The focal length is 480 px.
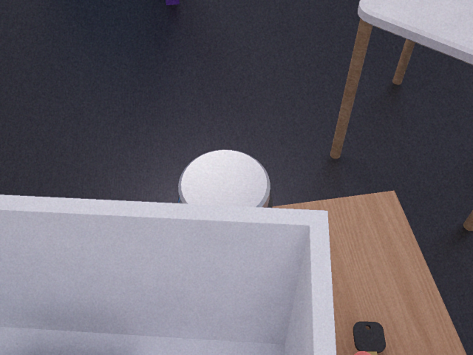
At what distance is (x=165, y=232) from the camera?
236mm

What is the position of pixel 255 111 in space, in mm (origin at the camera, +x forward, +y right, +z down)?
(1424, 56, -198)

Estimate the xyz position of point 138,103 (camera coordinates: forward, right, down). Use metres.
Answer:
(1.449, -0.299, -0.224)

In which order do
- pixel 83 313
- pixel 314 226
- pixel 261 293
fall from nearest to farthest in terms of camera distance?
pixel 314 226 → pixel 261 293 → pixel 83 313

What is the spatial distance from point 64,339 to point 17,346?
0.035 meters

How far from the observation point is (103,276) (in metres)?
0.282

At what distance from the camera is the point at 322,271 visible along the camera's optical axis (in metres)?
0.208

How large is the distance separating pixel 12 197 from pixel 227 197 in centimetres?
11.6

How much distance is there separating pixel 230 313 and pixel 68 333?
0.135m

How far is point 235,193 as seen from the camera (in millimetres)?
285

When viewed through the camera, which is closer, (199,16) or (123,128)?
(123,128)

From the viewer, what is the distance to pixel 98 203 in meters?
0.231

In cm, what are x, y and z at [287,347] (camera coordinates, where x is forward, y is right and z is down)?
(32.4, 3.5, 11.6)

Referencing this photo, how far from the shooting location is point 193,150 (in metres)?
1.332

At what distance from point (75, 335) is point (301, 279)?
0.661ft

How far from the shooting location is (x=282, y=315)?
31.0 centimetres

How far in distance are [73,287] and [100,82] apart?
4.307ft

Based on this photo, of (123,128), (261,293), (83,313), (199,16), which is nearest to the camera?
(261,293)

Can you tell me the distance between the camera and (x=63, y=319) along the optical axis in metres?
0.344

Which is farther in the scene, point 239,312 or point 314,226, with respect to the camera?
point 239,312

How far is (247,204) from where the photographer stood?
0.280 meters

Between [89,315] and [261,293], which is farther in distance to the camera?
[89,315]

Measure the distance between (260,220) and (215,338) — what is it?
16.5 cm
